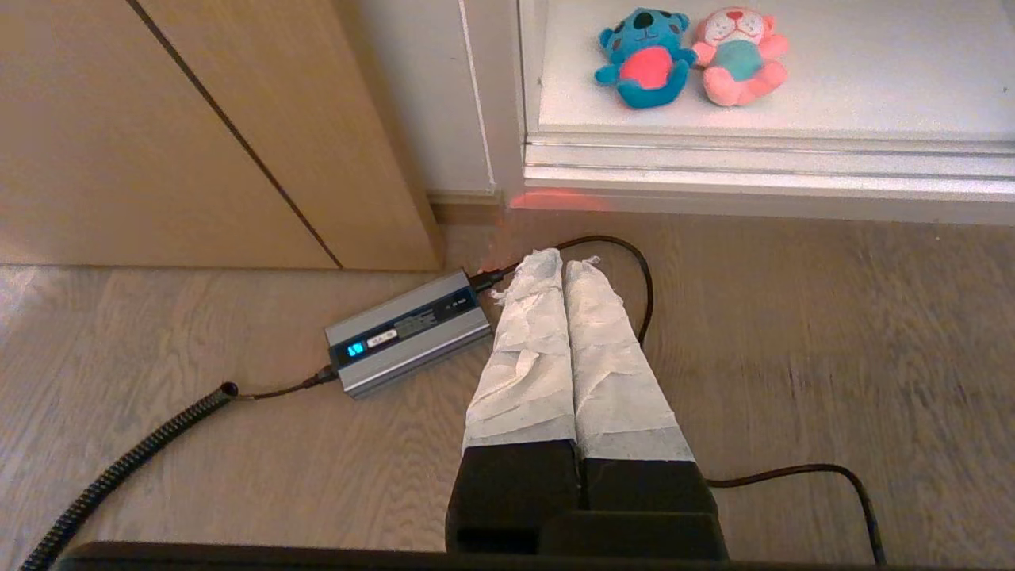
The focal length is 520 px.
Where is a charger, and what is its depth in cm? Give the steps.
Location: (407, 334)
Opposite edges: (332, 366), (478, 300)
Size in pixels = √((478 - 332)² + (366 - 300)²) = 160 px
Real size ≈ 22.8 cm
Distance = focal length × real size / size in pixels = 520 × 22.8 / 160 = 74.1 cm
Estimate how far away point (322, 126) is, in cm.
52.5
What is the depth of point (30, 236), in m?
0.778
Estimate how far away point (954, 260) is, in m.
0.790
